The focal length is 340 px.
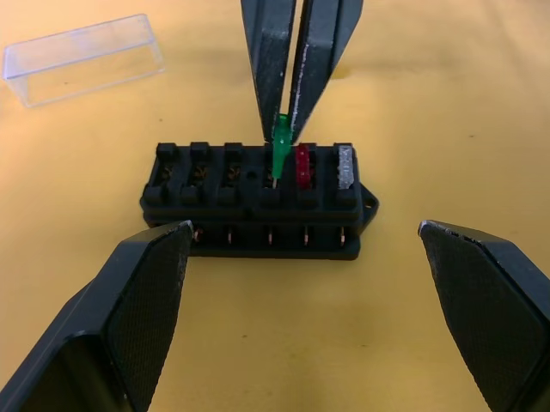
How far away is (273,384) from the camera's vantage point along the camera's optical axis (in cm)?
12.0

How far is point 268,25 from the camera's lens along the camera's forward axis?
9.7 cm

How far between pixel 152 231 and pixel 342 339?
8.2cm

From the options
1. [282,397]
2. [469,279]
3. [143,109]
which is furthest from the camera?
[143,109]

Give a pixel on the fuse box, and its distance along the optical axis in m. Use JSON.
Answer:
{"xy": [258, 201], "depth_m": 0.134}

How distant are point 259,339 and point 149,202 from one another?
6.9 cm

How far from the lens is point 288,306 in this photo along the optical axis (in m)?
0.137

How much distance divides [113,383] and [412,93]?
0.203m

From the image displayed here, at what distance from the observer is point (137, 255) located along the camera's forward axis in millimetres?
70

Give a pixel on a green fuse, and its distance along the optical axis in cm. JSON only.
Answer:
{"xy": [282, 154], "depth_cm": 13.2}

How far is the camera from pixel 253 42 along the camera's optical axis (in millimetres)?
96

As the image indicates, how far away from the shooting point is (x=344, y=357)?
0.124 meters

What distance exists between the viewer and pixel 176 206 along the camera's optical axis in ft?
0.447

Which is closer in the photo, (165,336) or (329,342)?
(165,336)

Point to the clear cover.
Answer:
[82, 57]

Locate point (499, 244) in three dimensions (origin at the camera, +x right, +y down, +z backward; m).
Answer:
(0.049, 0.008, -0.073)

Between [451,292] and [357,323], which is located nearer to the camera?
[451,292]

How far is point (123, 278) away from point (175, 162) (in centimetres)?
9.0

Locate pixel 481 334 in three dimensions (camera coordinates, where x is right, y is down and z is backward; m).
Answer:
(0.045, 0.028, -0.073)

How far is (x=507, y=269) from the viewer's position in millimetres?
66
